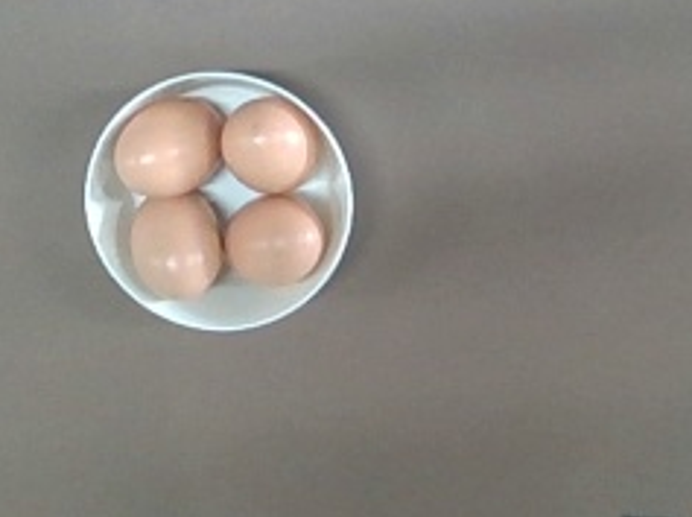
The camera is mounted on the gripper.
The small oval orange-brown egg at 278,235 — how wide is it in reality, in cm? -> approx. 4.5 cm
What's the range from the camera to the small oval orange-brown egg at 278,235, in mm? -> approx. 507 mm
